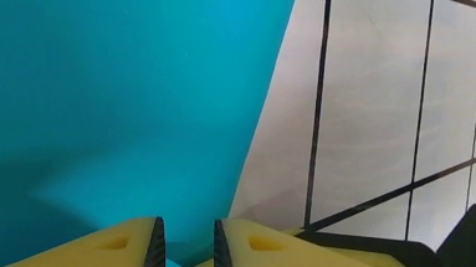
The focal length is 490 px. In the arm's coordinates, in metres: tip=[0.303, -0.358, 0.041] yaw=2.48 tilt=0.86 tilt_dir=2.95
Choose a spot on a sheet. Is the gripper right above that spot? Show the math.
Sheet: pixel (98, 9)
Spot straight below the gripper: (99, 198)
Error right in the picture: about 0.000 m
Error up in the picture: about 0.043 m
Picture right, in the arm's axes = (cos(yaw), sin(yaw)) = (cos(2.48), sin(2.48)) = (-0.789, 0.614)
Picture up, in the arm's axes = (-sin(yaw), cos(yaw)) = (-0.614, -0.789)
Move = error right * picture right + error up * picture up = 0.000 * (-0.789, 0.614) + 0.043 * (-0.614, -0.789) = (-0.026, -0.034) m
Goal = tip + move = (0.303, -0.358) + (-0.026, -0.034) = (0.277, -0.392) m
Length of the move = sqrt((-0.026)^2 + (-0.034)^2) = 0.043 m
Lined up (within 0.02 m)? 0.043 >= 0.02, so no
